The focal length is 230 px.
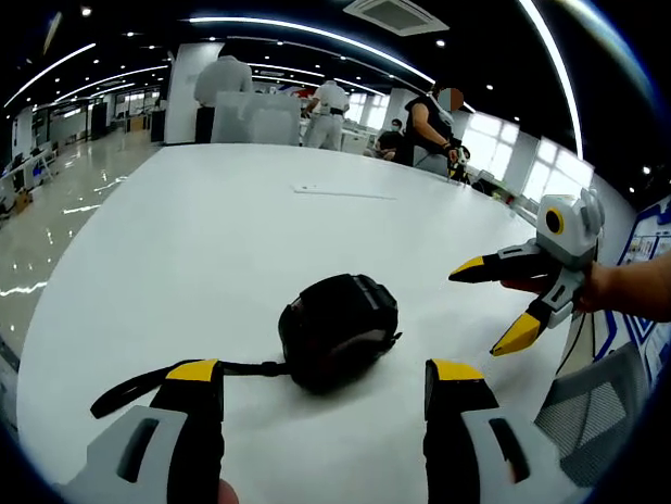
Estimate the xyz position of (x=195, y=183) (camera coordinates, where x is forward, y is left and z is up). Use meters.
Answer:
(0.439, 0.319, 0.161)

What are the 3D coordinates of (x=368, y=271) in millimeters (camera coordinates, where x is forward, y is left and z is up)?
(310, -45, -26)

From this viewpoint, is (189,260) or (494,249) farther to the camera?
(494,249)

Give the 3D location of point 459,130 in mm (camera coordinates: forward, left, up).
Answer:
(5156, -3521, 3462)

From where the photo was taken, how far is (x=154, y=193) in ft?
1.19

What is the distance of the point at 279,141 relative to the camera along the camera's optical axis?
101.4cm

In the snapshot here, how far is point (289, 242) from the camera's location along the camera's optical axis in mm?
323

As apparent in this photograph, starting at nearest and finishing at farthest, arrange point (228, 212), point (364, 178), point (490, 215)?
point (228, 212) < point (364, 178) < point (490, 215)

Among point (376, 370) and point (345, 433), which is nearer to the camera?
point (345, 433)

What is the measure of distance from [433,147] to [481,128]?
5.31 m

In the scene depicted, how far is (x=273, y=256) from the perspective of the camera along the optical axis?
0.29 meters

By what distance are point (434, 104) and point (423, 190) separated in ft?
2.98

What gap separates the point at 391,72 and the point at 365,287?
19.965ft

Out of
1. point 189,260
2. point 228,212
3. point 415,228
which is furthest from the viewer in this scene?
point 415,228

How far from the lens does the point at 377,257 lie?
0.34 meters

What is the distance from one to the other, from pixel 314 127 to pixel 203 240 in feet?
7.60

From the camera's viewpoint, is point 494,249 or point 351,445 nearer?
point 351,445

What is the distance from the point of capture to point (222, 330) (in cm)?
18.1

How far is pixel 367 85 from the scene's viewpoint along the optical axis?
556.2 cm

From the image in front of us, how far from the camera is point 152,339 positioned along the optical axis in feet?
0.48

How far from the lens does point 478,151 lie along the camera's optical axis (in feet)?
15.81

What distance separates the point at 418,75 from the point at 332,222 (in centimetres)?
578.6

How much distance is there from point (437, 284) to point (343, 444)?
266mm
